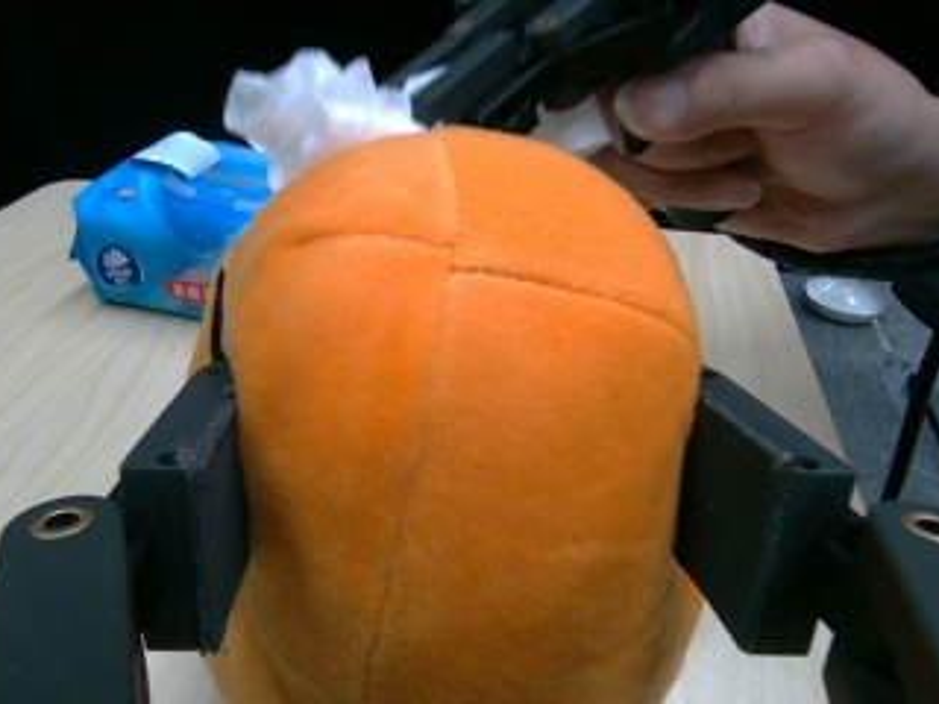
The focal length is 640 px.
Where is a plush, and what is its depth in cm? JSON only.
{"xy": [459, 332], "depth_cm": 7.1}
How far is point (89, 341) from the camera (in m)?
0.372
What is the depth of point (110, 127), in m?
1.156
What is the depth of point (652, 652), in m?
0.082
